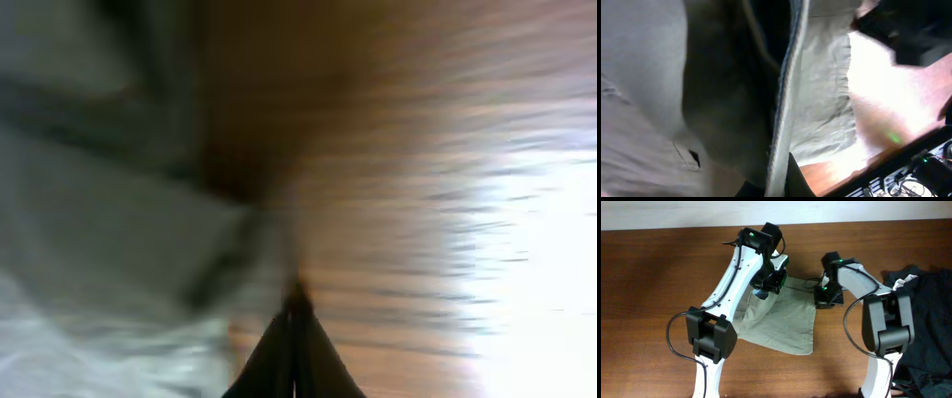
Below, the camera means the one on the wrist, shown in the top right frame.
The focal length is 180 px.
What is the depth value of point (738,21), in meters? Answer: It's roughly 0.200 m from the lens.
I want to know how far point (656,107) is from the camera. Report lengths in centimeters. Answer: Looks like 20.5 cm.
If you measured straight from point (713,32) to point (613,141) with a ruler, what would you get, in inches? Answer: I'd say 6.7 in.
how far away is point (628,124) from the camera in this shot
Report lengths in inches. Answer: About 8.0 in.
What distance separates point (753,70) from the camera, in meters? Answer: 0.228 m or so.
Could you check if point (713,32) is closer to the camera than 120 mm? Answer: No
